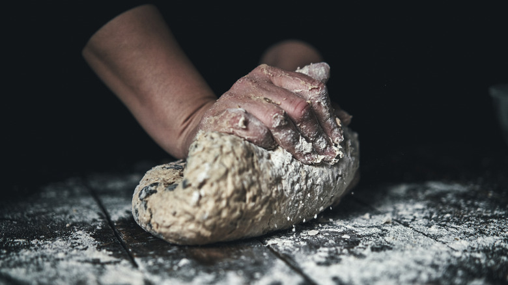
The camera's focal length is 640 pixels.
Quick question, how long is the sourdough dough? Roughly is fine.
approximately 22 centimeters

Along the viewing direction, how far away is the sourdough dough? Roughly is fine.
approximately 61 centimeters

